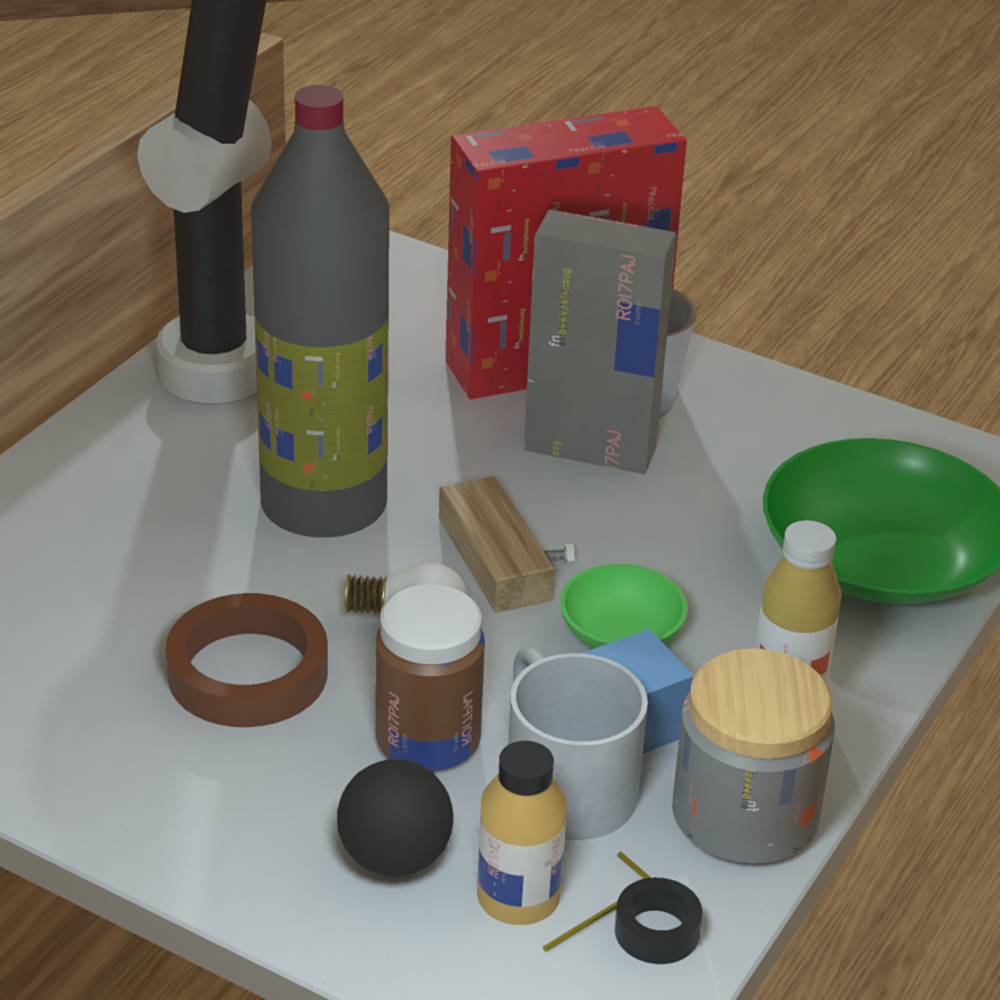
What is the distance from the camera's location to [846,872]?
232.3cm

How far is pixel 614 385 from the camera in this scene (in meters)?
1.626

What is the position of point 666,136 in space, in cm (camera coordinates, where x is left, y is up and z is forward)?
(-11.8, 25.8, 166.3)

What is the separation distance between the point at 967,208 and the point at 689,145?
426 mm

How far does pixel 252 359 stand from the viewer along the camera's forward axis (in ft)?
5.591

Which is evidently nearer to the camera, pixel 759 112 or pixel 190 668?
pixel 190 668

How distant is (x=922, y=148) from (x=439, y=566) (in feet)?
7.264

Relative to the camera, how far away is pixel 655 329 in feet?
5.214

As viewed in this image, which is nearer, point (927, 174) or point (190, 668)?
point (190, 668)

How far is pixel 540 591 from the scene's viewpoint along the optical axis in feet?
5.043

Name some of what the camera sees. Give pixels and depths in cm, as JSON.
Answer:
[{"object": "bottle", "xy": [522, 837], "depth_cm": 127.6}]

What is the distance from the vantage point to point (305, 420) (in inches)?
60.41

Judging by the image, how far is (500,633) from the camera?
1.519 metres

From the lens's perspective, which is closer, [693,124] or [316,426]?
[316,426]

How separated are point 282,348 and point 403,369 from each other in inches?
10.27

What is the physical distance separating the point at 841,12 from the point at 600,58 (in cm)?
45.4

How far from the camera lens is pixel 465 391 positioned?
173.4 centimetres

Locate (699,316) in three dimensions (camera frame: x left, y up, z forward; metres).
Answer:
(-0.267, 0.246, 3.132)
